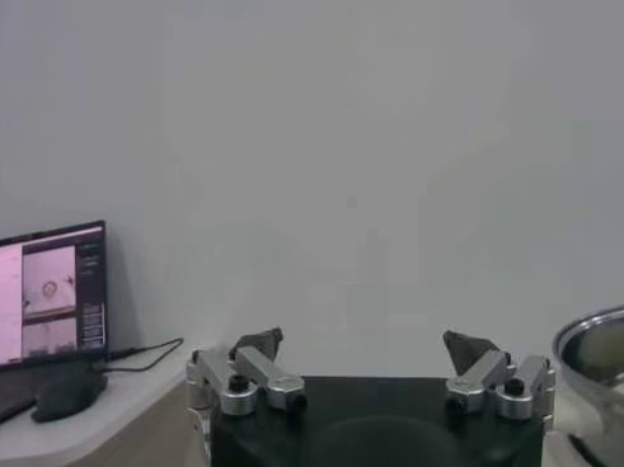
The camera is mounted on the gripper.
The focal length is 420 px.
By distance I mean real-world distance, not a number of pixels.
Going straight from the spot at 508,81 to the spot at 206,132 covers 20.5 in.
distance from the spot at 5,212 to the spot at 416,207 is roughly 31.6 in
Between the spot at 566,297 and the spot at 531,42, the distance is 15.9 in.
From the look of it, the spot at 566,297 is 24.4 in from the camera.
